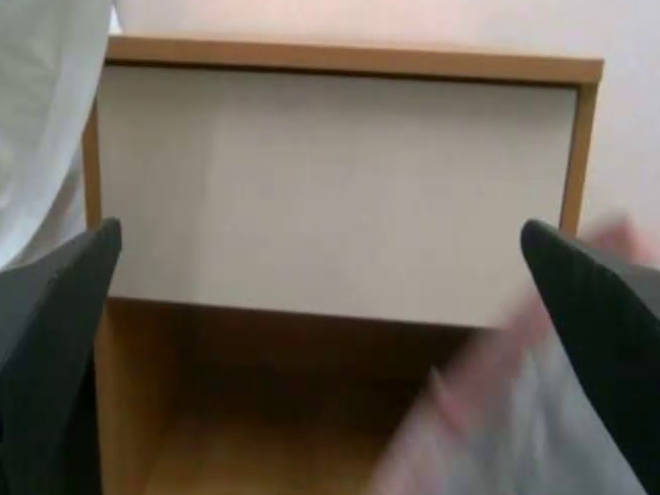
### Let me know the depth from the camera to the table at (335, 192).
39.4 cm.

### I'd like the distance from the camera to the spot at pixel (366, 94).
37.4 cm.

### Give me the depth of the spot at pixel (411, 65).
35.2 cm.

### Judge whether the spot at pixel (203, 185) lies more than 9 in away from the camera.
Yes.

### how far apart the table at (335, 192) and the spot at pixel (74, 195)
22.7 cm.

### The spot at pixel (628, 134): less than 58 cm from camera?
No.

